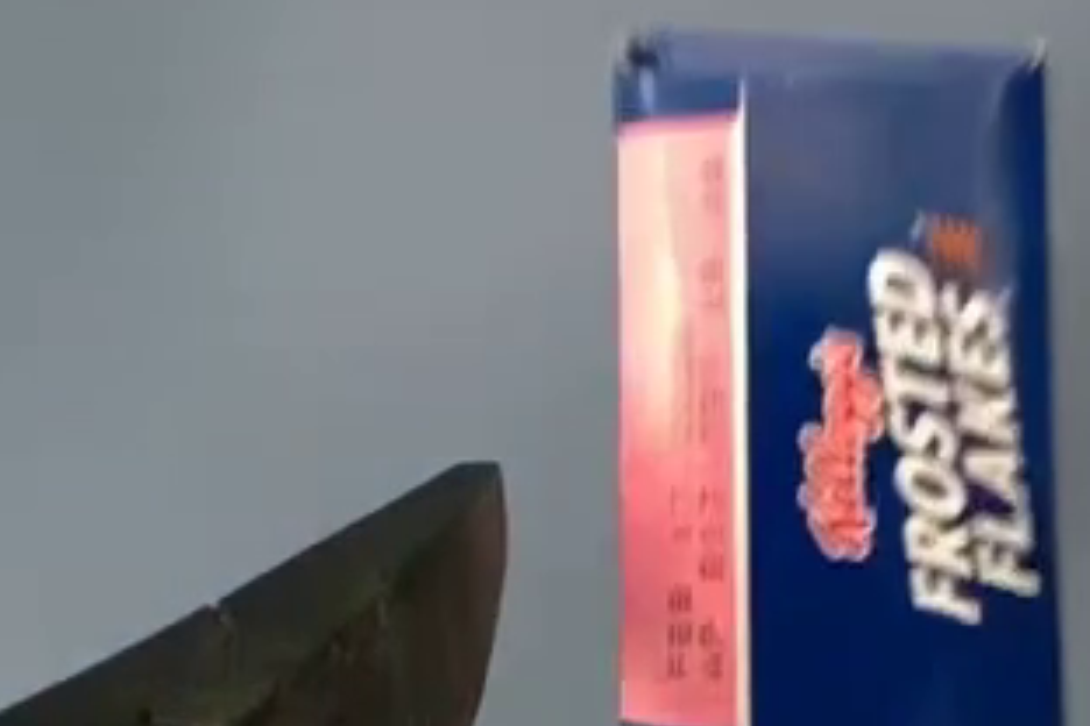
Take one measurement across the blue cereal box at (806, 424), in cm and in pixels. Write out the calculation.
Actual span: about 3.8 cm
Endpoints: (621, 426), (1051, 423)
Span in the image = sqrt((1051 - 621)^2 + (426 - 423)^2) = 430 px
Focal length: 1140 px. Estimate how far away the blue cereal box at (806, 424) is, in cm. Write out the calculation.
Distance = focal length * actual span / span in the image = 1140 * 3.8 / 430 = 10.1 cm
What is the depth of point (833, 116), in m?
0.102
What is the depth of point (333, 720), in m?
0.071
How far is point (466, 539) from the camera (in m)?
0.093
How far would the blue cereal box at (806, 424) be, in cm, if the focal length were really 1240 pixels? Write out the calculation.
Distance = focal length * actual span / span in the image = 1240 * 3.8 / 430 = 11.0 cm
